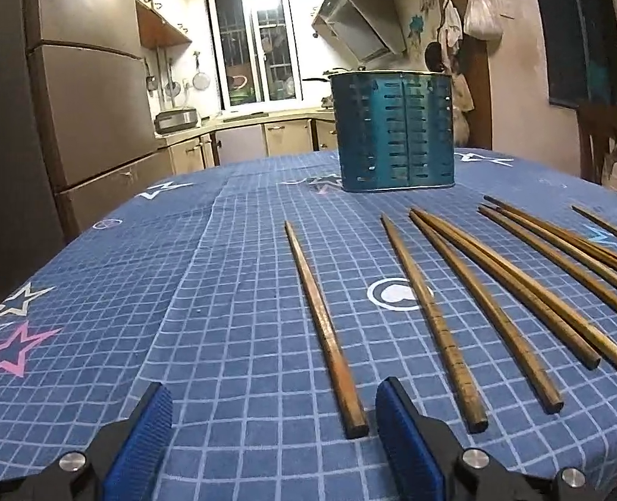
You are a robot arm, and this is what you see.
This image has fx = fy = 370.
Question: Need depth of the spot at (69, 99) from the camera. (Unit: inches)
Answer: Looks like 25.5 inches.

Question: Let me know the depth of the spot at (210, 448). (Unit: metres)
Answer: Roughly 0.107 metres from the viewpoint.

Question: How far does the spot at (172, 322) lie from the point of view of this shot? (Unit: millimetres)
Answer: That's 187 millimetres.

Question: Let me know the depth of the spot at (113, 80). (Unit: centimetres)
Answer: About 84.0 centimetres from the camera.

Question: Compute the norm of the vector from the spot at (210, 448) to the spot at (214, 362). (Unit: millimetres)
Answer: Straight line: 50 millimetres.

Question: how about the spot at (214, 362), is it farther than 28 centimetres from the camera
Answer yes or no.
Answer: no

